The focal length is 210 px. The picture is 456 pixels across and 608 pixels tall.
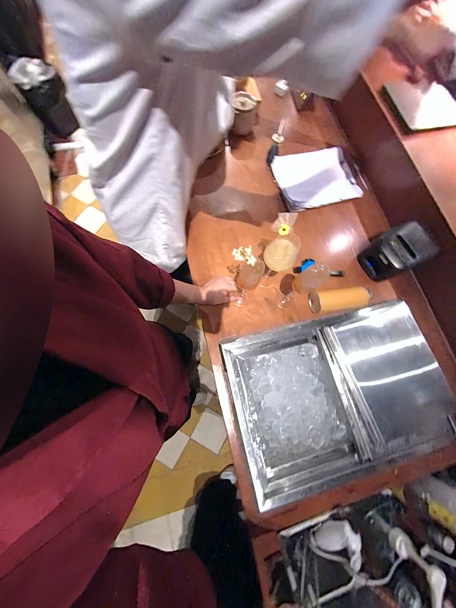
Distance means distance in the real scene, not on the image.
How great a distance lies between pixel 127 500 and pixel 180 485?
1312 millimetres

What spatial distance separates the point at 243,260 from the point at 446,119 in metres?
0.99

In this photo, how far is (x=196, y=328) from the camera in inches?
58.01

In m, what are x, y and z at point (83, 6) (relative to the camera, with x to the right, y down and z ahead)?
(-0.158, -0.327, 0.226)

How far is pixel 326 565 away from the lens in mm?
527

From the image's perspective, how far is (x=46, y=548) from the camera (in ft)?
0.52

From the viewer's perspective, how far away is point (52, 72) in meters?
1.46

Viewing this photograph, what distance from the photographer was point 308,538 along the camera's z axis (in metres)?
0.58

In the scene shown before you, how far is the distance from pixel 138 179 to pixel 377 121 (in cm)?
93.4

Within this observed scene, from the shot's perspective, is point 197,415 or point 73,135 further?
point 73,135

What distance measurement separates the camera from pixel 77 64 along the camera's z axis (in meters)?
0.28

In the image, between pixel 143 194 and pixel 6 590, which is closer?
pixel 6 590

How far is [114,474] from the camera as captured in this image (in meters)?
0.22

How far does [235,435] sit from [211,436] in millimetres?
830

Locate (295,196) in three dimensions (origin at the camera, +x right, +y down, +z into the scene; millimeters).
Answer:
(248, -396, 758)

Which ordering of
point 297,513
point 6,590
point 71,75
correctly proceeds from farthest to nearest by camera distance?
point 297,513 → point 71,75 → point 6,590

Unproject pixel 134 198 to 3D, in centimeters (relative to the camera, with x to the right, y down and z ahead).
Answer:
(-23.1, -26.1, 50.5)

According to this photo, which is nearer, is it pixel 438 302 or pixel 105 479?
pixel 105 479

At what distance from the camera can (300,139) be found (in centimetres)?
92.4

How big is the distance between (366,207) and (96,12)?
0.88 m

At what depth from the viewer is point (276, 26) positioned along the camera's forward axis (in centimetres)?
18.2

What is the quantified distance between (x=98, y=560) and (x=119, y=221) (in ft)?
2.08

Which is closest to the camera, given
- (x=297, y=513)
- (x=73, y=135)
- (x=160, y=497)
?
(x=297, y=513)
